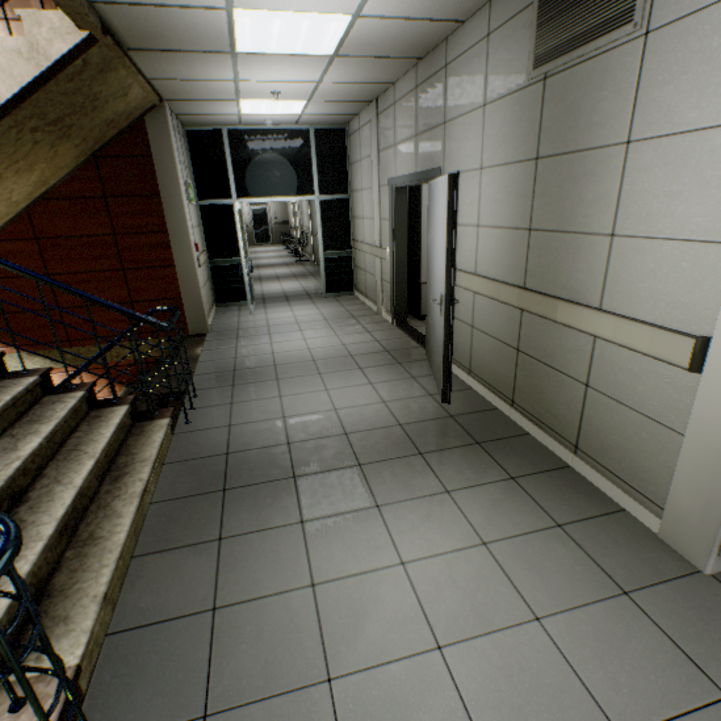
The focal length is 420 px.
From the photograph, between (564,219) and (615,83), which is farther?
(564,219)

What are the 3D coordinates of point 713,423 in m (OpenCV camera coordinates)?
(1.71, 0.31, 2.01)

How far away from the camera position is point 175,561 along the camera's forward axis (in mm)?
2389

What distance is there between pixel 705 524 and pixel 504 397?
190 cm

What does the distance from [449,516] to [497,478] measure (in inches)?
21.8

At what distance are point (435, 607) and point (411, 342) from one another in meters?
4.28

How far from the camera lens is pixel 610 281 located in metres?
2.56

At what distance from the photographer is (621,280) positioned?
97.6 inches

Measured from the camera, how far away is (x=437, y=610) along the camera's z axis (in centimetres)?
201

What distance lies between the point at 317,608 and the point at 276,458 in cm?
144

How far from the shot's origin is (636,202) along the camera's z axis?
234cm

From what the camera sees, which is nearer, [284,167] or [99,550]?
[99,550]

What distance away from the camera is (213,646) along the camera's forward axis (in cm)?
189

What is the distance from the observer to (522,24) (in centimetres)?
309

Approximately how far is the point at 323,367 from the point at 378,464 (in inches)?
88.3

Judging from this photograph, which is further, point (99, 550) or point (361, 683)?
point (99, 550)

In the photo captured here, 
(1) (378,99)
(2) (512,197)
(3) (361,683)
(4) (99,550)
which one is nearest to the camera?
(3) (361,683)

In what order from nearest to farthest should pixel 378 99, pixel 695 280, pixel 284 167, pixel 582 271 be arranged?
pixel 695 280 → pixel 582 271 → pixel 378 99 → pixel 284 167

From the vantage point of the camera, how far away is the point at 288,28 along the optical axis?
147 inches

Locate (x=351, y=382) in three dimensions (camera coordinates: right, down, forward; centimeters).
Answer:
(-10, 26, 473)

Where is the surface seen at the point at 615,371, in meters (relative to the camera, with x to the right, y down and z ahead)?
(1.59, 0.07, 2.60)

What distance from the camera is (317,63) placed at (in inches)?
185

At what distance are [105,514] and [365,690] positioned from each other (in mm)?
1841
